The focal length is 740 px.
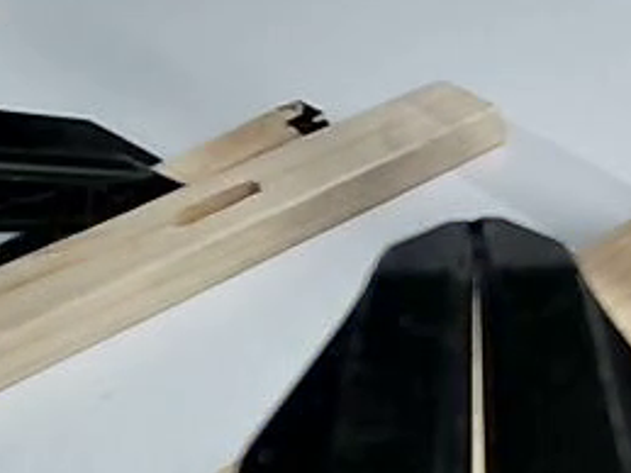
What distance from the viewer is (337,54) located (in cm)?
39.4

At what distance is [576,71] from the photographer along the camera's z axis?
32.9 cm

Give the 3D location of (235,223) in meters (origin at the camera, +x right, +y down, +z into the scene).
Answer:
(-0.027, -0.005, 0.261)

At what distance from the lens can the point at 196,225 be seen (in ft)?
0.861

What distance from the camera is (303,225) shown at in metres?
0.268

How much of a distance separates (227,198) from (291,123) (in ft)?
0.229

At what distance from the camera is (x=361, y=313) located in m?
0.076

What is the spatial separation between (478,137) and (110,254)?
0.140m

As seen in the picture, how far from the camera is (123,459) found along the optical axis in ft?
0.714

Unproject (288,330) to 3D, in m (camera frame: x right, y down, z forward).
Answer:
(-0.008, 0.030, 0.241)

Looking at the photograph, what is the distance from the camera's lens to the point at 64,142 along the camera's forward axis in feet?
0.950

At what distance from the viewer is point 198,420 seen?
22.1 cm

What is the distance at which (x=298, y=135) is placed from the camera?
0.321 metres

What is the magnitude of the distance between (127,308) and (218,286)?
1.14 inches

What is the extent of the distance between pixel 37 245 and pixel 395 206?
0.421ft

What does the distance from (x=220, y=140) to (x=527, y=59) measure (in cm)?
15.2

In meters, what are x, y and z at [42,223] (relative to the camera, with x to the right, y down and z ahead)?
(-0.095, -0.005, 0.284)
